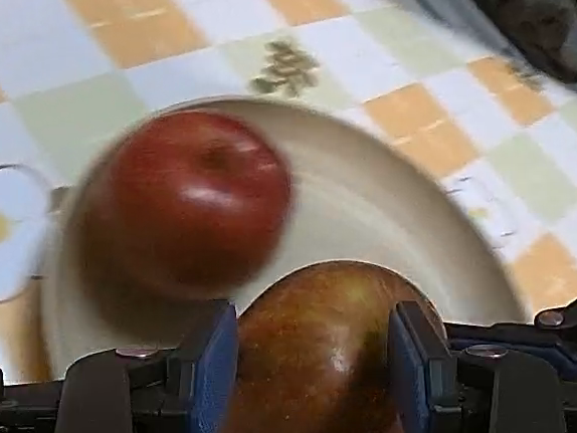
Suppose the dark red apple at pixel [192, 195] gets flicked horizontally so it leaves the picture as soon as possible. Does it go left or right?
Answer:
Left
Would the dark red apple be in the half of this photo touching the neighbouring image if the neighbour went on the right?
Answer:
No
